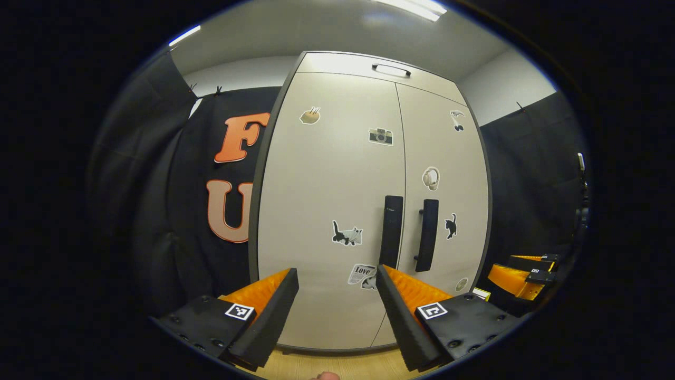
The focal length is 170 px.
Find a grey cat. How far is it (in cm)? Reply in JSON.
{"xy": [347, 235], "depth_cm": 29.1}
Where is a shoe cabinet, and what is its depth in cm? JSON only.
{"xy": [337, 211], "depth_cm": 29.5}
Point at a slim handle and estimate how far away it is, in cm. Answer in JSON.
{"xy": [375, 66], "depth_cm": 34.3}
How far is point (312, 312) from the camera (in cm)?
26.9
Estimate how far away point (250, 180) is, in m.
0.744
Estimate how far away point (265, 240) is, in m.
0.277
